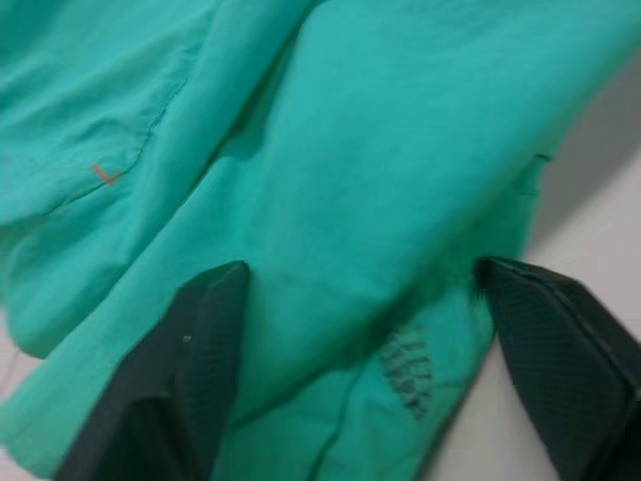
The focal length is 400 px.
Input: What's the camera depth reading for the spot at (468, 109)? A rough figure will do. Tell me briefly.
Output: Roughly 78 millimeters.
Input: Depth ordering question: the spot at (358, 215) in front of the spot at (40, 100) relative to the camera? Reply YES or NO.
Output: YES.
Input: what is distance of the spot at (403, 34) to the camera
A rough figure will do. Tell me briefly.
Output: I'd estimate 88 millimeters.
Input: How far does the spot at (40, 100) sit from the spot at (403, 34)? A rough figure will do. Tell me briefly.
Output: roughly 138 millimeters
